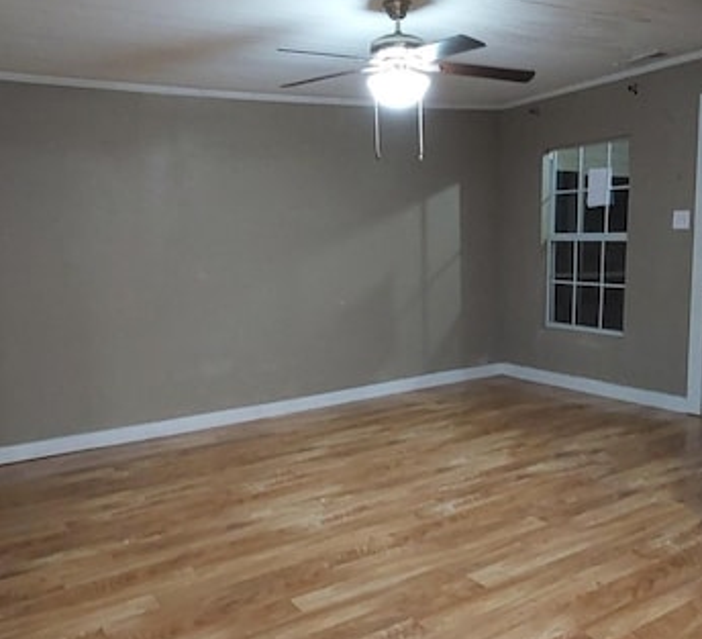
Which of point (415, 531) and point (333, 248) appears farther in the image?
point (333, 248)

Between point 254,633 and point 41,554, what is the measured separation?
1186 mm

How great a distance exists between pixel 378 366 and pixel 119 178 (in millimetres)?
2458

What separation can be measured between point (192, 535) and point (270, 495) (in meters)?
0.53

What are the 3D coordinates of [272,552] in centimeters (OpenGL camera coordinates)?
(-33, -98, -297)

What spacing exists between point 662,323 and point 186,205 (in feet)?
11.2

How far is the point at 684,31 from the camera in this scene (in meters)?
3.70

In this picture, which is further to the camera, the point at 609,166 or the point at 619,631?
the point at 609,166

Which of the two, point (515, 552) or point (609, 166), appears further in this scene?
point (609, 166)

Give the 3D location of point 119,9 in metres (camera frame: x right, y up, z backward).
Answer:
(-1.03, 1.39, -2.90)

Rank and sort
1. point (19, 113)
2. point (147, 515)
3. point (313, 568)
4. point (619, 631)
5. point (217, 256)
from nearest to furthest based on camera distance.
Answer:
point (619, 631) < point (313, 568) < point (147, 515) < point (19, 113) < point (217, 256)

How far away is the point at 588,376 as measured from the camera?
5.39 metres

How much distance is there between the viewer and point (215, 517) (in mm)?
3325

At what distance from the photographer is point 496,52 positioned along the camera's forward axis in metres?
3.95

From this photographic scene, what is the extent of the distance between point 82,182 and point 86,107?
0.48 m

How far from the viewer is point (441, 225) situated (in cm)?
565

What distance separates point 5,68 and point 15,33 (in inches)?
28.7

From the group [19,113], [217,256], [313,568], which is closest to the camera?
[313,568]

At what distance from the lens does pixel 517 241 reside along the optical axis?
584cm

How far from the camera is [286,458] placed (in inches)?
163

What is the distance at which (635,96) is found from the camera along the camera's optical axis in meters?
4.68

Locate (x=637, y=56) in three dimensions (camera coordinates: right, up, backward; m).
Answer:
(1.85, 1.71, -4.19)

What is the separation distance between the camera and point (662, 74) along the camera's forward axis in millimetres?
4484
